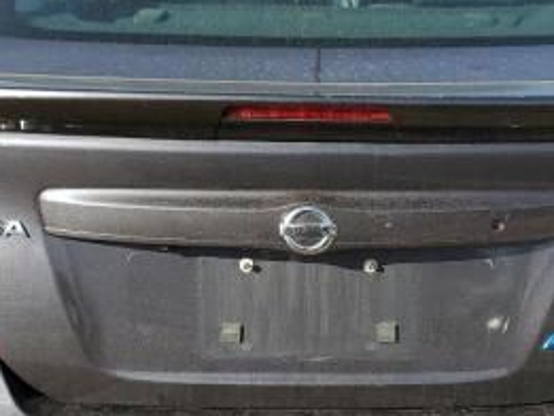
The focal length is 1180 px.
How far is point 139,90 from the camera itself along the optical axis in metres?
2.01

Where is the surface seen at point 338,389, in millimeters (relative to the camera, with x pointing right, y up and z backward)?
(106, -313, -2021)

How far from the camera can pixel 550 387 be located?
2.02m

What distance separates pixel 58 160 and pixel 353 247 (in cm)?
51

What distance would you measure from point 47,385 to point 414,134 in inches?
30.2

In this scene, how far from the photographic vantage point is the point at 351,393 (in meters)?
2.02

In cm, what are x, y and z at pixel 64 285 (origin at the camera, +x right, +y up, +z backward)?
(-36, -13, -202)

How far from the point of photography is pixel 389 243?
1.95 m

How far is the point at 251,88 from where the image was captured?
6.65 ft

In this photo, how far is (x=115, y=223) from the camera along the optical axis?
6.48 ft

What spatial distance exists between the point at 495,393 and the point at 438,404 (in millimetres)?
101

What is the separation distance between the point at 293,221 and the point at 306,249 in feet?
0.17

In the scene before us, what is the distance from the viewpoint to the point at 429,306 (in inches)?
78.6

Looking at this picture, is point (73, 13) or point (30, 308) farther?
point (73, 13)

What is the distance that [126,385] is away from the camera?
204 centimetres

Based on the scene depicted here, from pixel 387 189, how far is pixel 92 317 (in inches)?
21.7

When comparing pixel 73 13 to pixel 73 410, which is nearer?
pixel 73 410

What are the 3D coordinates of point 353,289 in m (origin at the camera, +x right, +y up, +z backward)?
(0.13, -0.14, -1.99)

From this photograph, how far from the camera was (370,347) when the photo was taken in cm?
201

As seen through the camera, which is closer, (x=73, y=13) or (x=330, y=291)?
(x=330, y=291)

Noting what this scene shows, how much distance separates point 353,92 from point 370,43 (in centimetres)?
44
